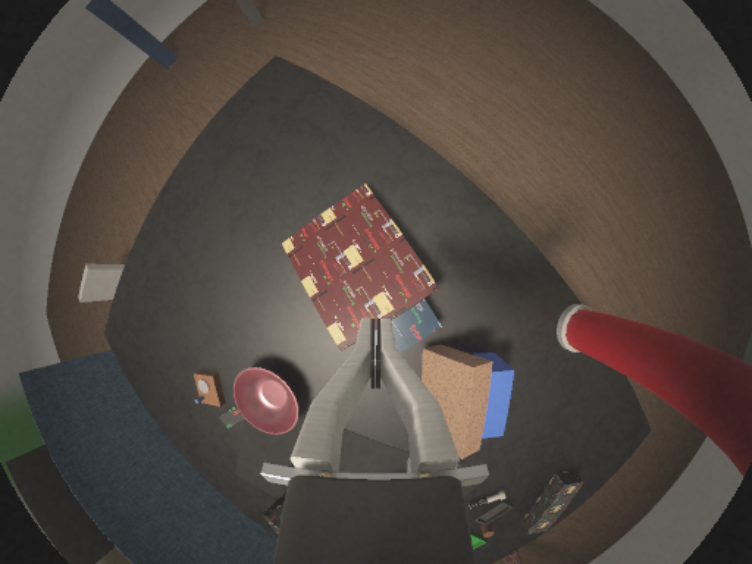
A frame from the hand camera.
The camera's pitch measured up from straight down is 6°.
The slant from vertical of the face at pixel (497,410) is 90°.
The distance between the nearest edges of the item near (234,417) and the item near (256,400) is 3.4 cm.
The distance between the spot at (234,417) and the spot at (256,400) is 8.0 cm.
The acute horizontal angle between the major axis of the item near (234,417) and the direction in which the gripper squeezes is 38°.
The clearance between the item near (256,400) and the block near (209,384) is 7.8 cm.
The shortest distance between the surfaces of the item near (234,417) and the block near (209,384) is 1.6 cm.
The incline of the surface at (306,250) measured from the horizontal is 9°.
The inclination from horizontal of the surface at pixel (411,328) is 0°.
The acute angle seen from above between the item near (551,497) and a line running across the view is 78°.
